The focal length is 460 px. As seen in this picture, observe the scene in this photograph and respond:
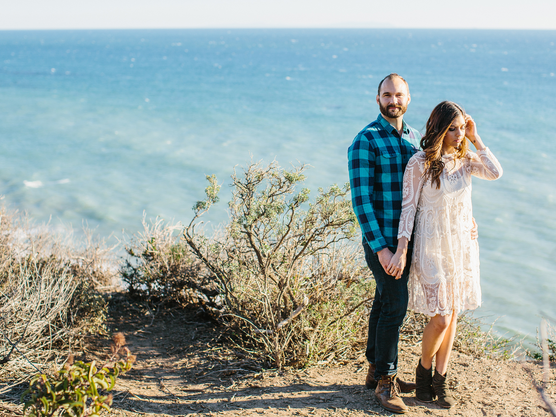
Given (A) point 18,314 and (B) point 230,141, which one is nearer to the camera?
(A) point 18,314

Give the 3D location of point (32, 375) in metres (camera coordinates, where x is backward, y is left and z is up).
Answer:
(-3.12, 1.65, -1.12)

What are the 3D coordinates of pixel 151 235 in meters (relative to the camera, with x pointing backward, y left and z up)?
(-5.05, 1.38, -0.29)

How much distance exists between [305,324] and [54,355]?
197 centimetres

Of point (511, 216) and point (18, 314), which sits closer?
point (18, 314)

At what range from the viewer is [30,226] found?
6.30 meters

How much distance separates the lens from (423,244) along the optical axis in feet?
9.19

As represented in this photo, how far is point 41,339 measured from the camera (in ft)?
11.3

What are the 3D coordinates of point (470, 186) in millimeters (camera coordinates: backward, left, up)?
(-2918, -1229, 142)

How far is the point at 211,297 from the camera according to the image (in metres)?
4.56

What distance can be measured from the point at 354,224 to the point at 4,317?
8.76 feet

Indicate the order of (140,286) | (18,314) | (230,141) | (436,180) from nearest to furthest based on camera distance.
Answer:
(436,180)
(18,314)
(140,286)
(230,141)

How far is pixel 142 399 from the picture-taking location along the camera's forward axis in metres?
3.16

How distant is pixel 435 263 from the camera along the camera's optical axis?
2795 mm

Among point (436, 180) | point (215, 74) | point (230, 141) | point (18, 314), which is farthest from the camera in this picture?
point (215, 74)

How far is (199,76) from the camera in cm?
4596

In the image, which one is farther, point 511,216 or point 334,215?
point 511,216

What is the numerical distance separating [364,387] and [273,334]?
2.45 ft

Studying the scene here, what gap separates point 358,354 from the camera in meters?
3.73

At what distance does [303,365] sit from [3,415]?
6.46ft

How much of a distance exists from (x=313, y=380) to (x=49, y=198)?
1324 cm

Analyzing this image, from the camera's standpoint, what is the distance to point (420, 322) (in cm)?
404

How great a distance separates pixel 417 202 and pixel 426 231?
0.19 m
